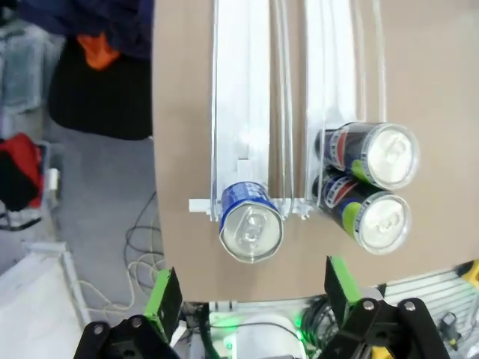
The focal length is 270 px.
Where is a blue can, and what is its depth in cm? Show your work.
Location: (251, 222)
Edge pixels: (221, 222), (282, 222)
Size in pixels = 282 − 221 = 61 px
Physical size ≈ 4.8 cm
Distance = focal length × physical size ÷ size in pixels = 270 × 4.8 ÷ 61 = 21.2 cm
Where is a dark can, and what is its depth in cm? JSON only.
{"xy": [376, 152], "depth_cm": 20.0}
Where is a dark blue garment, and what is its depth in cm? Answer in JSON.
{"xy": [125, 20], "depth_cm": 62.4}
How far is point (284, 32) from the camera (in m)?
0.31
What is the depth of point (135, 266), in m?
1.34
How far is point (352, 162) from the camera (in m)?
0.23
